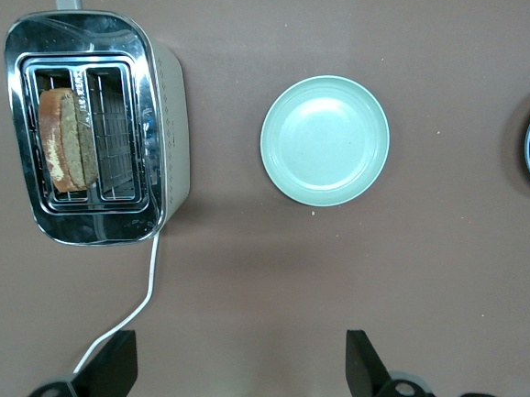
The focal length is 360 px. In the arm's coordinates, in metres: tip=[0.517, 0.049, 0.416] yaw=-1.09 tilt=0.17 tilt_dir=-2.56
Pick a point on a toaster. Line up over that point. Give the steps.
Toaster: at (125, 77)
Spot straight below the gripper: (253, 174)
Gap right in the image ≈ -0.125 m
Gap up in the image ≈ 0.136 m
Image right, in the arm's axes = (cos(yaw), sin(yaw)) = (cos(-1.09), sin(-1.09)) = (0.462, -0.887)
Image up, in the arm's axes = (-sin(yaw), cos(yaw)) = (0.887, 0.462)
Move = gap right × image right + gap up × image up = -0.125 × (0.462, -0.887) + 0.136 × (0.887, 0.462) = (0.063, 0.174) m
Target = tip + move = (0.517, 0.049) + (0.063, 0.174) = (0.580, 0.223) m
Length of the move = √(0.063² + 0.174²) = 0.185 m
Lined up to begin with (within 0.02 m)? 0.185 ≥ 0.02, so no
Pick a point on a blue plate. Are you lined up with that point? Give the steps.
Blue plate: at (324, 138)
Spot straight below the gripper: (253, 174)
Gap right in the image ≈ 0.113 m
Gap up in the image ≈ 0.054 m
Image right, in the arm's axes = (cos(yaw), sin(yaw)) = (cos(-1.09), sin(-1.09)) = (0.462, -0.887)
Image up, in the arm's axes = (-sin(yaw), cos(yaw)) = (0.887, 0.462)
Move = gap right × image right + gap up × image up = 0.113 × (0.462, -0.887) + 0.054 × (0.887, 0.462) = (0.100, -0.075) m
Target = tip + move = (0.517, 0.049) + (0.100, -0.075) = (0.617, -0.026) m
Length of the move = √(0.100² + (-0.075)²) = 0.125 m
Lined up (within 0.02 m)? 0.125 ≥ 0.02, so no
